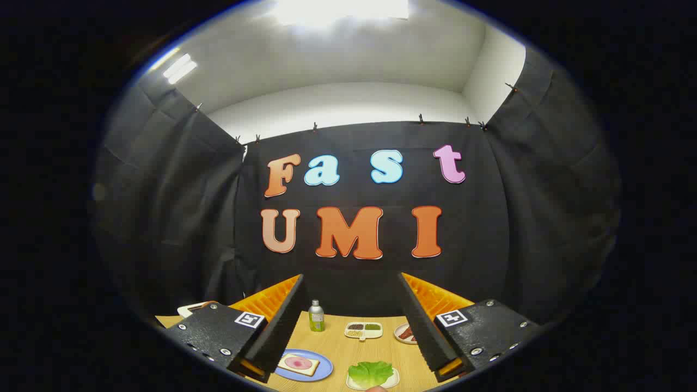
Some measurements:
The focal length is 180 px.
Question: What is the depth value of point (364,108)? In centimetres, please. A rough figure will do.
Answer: Somewhere near 176 cm.

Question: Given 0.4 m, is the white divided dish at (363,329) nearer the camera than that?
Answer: No

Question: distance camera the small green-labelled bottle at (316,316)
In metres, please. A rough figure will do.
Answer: About 0.57 m.

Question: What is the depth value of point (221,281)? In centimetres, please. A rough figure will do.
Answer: Looks like 88 cm.

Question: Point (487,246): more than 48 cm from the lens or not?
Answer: Yes

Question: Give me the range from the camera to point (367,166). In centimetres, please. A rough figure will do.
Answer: Looks like 107 cm.

